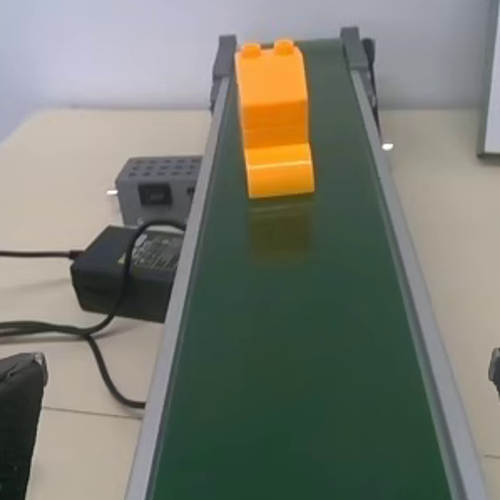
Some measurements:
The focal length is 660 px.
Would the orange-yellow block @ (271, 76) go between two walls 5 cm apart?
yes
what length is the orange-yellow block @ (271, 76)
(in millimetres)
I'd put the orange-yellow block @ (271, 76) at 79 mm.
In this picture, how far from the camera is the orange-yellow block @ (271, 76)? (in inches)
It's roughly 13.1 in from the lens.
